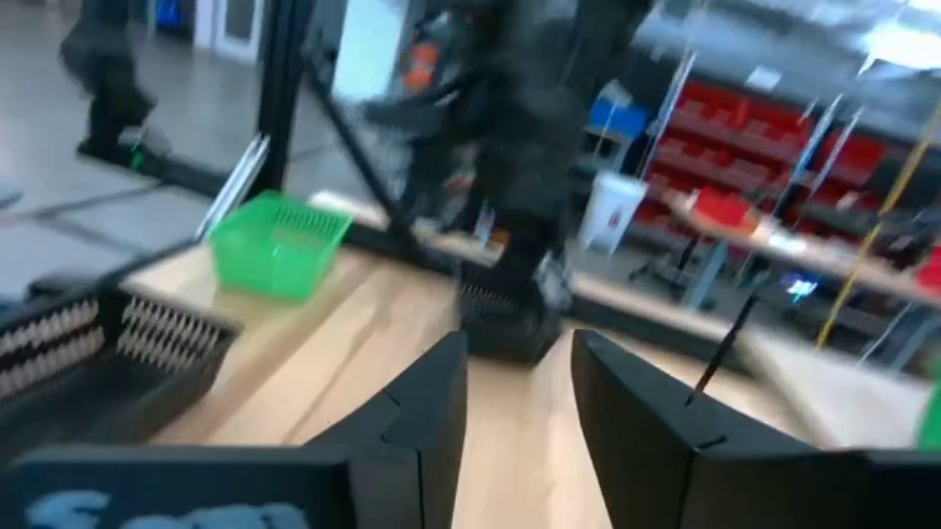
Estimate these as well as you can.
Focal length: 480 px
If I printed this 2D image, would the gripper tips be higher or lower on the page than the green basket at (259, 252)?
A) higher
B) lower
B
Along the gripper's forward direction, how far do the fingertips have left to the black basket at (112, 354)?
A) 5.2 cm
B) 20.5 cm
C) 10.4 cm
B
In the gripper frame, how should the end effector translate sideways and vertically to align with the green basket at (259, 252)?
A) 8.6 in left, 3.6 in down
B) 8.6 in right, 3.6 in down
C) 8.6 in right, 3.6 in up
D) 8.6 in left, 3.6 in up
A
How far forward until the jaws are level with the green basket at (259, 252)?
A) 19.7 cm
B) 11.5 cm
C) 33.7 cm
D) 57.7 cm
C
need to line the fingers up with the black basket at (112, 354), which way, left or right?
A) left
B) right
A
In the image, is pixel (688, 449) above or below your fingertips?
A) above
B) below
B
